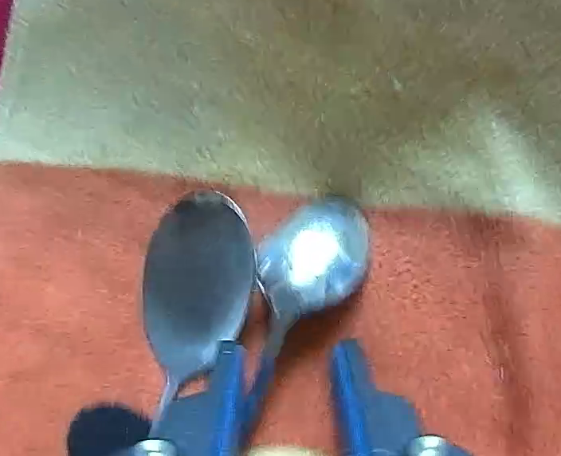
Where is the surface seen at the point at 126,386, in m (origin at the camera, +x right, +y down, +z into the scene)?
(-0.045, 0.047, 0.135)

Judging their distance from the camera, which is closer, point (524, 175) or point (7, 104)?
point (524, 175)

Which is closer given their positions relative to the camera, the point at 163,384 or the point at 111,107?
the point at 163,384

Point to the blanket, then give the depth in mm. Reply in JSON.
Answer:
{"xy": [514, 84], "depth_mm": 125}

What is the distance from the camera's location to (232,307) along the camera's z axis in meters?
0.131

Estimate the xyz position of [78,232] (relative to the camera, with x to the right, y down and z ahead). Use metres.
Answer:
(-0.071, 0.001, 0.163)

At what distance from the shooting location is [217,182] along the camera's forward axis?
0.512ft

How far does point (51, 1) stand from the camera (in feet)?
0.581

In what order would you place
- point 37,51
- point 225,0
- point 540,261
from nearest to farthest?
1. point 540,261
2. point 225,0
3. point 37,51

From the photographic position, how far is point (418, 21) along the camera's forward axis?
13.3 cm

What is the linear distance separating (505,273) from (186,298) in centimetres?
8.9

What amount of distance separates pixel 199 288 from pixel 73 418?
2.27 inches

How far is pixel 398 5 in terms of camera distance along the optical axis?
5.29 inches

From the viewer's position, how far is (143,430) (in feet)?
0.417

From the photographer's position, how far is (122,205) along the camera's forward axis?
162 mm

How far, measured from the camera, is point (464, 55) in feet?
0.426

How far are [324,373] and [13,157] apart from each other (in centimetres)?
15.5

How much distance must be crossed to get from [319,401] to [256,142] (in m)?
0.080
